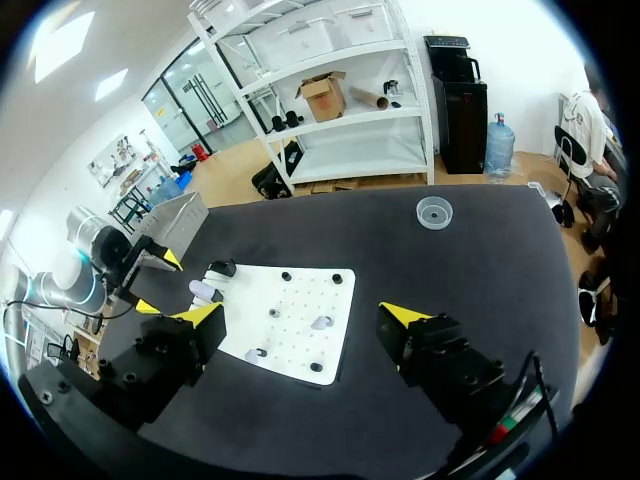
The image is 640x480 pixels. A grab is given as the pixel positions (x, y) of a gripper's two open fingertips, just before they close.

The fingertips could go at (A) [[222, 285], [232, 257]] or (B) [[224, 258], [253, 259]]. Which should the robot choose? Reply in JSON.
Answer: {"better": "A", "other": "slips"}

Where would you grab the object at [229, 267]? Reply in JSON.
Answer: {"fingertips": [[224, 285], [245, 259]]}

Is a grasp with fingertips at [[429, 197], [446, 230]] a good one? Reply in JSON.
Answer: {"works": true}

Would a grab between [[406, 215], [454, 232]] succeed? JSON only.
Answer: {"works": false, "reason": "slips"}

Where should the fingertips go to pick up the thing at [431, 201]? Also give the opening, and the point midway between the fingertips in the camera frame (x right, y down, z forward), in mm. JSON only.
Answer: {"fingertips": [[410, 210], [457, 216]], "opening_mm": 82, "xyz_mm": [203, -32, 295]}

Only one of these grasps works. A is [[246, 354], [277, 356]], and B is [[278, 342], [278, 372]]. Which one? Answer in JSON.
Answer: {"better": "A", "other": "misses"}

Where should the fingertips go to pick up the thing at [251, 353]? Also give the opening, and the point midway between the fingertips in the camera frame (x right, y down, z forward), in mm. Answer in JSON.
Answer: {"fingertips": [[257, 371], [259, 341]], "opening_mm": 42, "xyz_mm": [-65, 163, 241]}

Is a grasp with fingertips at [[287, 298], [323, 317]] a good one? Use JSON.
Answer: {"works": false, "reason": "finger_hits_object"}

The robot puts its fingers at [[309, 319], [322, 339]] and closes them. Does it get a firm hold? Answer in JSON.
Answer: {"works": true}

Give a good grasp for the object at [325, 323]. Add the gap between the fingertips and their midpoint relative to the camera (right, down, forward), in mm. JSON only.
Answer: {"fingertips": [[315, 315], [330, 333]], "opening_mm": 33, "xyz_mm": [19, 114, 247]}

